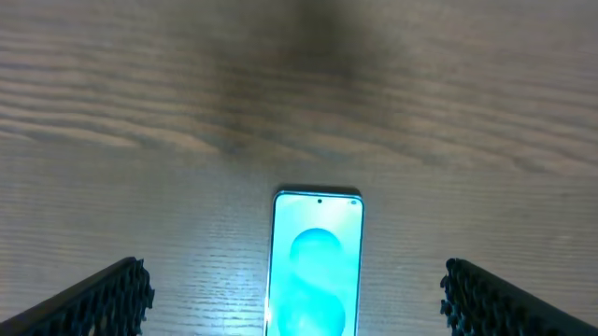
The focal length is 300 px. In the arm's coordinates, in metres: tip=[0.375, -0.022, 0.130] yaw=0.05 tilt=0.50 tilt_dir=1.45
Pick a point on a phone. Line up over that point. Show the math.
Phone: at (312, 289)
Where the gripper would land: (282, 221)
Gap right in the picture ≈ 0.022 m
Gap up in the picture ≈ -0.051 m
Picture right, in the arm's axes = (cos(yaw), sin(yaw)) = (cos(0.05), sin(0.05)) = (0.999, 0.050)
Picture up, in the arm's axes = (-sin(yaw), cos(yaw)) = (-0.050, 0.999)
Move = gap right * picture right + gap up * picture up = 0.022 * (0.999, 0.050) + (-0.051) * (-0.050, 0.999) = (0.025, -0.050) m
Goal = tip + move = (0.375, -0.022) + (0.025, -0.050) = (0.400, -0.072) m
Length of the move = sqrt(0.025^2 + (-0.050)^2) = 0.056 m
Lined up already (within 0.02 m)? 0.056 >= 0.02, so no
